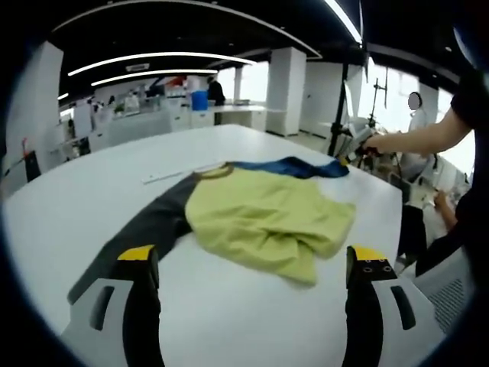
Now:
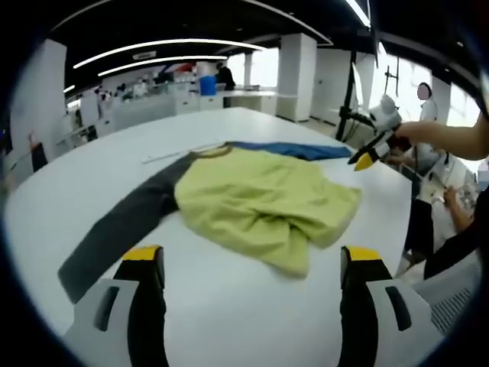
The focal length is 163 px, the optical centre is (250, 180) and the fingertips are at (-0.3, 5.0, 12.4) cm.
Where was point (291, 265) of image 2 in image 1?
[302, 275]
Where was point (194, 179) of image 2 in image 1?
[202, 201]
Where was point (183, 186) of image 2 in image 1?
[193, 208]
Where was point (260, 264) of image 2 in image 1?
[276, 277]
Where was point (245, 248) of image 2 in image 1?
[261, 265]
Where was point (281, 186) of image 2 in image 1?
[284, 205]
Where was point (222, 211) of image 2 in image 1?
[236, 232]
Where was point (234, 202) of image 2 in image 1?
[246, 223]
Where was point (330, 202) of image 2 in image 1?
[330, 218]
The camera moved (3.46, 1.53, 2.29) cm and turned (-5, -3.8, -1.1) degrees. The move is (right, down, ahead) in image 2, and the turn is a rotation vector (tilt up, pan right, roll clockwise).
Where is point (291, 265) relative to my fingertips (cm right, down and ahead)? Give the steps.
Same point in image 1: (302, 275)
Lens distortion: too large to triangulate
Depth by eye ≈ 18.7 cm
Right of the camera ≈ 5.3 cm
Down from the camera ≈ 11.1 cm
From the fingertips = (right, down, depth) - fingertips = (5.3, 11.1, 18.7) - (-0.3, 5.0, 12.4) = (5.6, 6.1, 6.3) cm
If I closed now, would that point be between the fingertips? no
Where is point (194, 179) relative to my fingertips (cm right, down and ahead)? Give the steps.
Same point in image 1: (202, 201)
Lens distortion: small
Corrected for the turn = (202, 201) rotated by (5, 3.8, 1.1) degrees = (214, 186)
Parallax in x = 214 - 194 = 20 px
Pixels from centre = 214 - 250 = -36 px
Depth = (focal length * move right - pixels from centre * move ahead) / parallax = (163 * 3.46 - (-36) * 2.29) / 20 = (563.98 - (-82.44)) / 20 = 646.42 / 20 = 32.3 cm
Right of the camera ≈ -11.7 cm
Down from the camera ≈ -0.3 cm
From the fingertips = (right, down, depth) - fingertips = (-11.7, -0.3, 32.3) - (-0.3, 5.0, 12.4) = (-11.4, -5.3, 19.9) cm
If I closed now, would that point be between the fingertips? no
